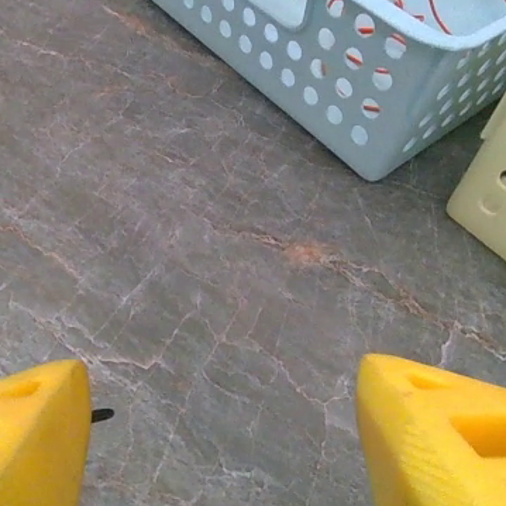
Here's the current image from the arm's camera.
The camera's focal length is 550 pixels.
Seen from the wrist camera, the blue basket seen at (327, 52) sits off the gripper axis vertically, at 0.7 in up.
Along where the gripper points, the separation between its tips and the blue basket is 6.1 in.
The blue basket is positioned to the gripper's right.
